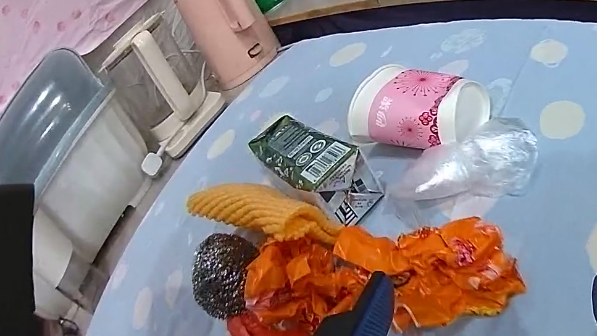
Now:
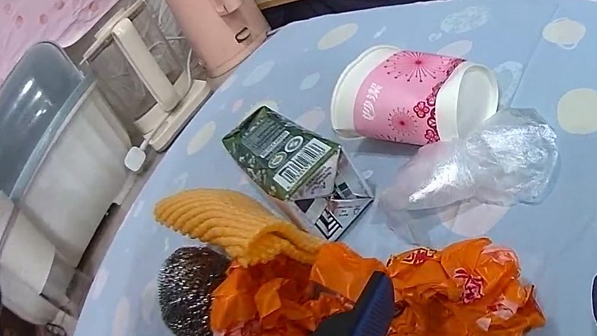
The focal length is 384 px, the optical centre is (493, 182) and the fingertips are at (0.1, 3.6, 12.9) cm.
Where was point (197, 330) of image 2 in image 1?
[227, 303]
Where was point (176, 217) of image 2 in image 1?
[213, 206]
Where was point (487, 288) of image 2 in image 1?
[477, 254]
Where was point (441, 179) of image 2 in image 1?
[441, 174]
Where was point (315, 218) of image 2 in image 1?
[335, 208]
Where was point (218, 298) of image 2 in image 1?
[254, 269]
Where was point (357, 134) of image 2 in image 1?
[370, 140]
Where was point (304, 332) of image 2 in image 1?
[326, 300]
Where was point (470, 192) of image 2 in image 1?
[465, 186]
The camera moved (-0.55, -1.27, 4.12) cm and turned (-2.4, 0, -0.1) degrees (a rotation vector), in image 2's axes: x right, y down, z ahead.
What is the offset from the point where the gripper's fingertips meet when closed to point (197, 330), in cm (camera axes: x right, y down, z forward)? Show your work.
In image 1: (227, 303)
Lens distortion: too large to triangulate
Depth by eye ≈ 15.0 cm
Right of the camera ≈ -16.1 cm
Down from the camera ≈ 8.0 cm
From the fingertips = (right, down, depth) − fingertips = (-16.1, 8.0, 15.0) − (0.1, 3.6, 12.9) = (-16.2, 4.4, 2.1) cm
Is that point where the fingertips would close? no
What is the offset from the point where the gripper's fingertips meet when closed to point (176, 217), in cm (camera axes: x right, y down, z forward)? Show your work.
In image 1: (213, 206)
Lens distortion: too large to triangulate
Depth by eye ≈ 15.9 cm
Right of the camera ≈ -17.7 cm
Down from the camera ≈ 1.9 cm
From the fingertips = (right, down, depth) − fingertips = (-17.7, 1.9, 15.9) − (0.1, 3.6, 12.9) = (-17.8, -1.7, 3.0) cm
Is that point where the fingertips would close? no
